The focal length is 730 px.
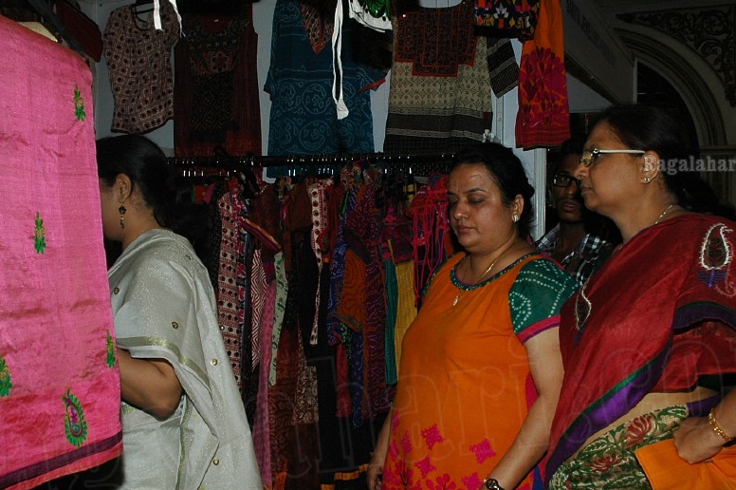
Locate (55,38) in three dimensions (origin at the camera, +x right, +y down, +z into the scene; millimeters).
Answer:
(-545, -359, 1292)

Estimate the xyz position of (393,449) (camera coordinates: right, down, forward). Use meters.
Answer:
(0.08, 0.62, 2.19)

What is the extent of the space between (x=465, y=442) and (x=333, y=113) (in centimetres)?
213

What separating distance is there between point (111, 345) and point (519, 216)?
1358 millimetres

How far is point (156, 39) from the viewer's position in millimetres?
3991

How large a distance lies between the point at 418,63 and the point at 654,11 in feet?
21.2

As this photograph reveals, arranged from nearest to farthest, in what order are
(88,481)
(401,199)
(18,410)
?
(18,410) < (88,481) < (401,199)

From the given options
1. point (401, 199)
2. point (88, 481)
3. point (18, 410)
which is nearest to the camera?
point (18, 410)

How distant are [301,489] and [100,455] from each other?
90.9 inches

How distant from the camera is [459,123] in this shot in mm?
3540

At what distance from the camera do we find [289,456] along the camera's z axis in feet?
11.1

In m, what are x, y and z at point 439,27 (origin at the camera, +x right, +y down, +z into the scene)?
(0.35, -1.06, 3.61)

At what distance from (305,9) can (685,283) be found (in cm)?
256

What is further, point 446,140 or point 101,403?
point 446,140

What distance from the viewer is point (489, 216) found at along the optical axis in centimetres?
219

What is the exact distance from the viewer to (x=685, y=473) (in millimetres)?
1670

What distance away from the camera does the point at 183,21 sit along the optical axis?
4.02 m

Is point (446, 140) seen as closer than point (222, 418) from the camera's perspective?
No

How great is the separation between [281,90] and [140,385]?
91.9 inches

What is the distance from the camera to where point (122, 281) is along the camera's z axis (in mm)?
1828

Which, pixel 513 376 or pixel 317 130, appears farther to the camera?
pixel 317 130

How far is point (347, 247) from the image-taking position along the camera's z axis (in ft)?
10.9

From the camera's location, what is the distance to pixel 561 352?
1973 millimetres
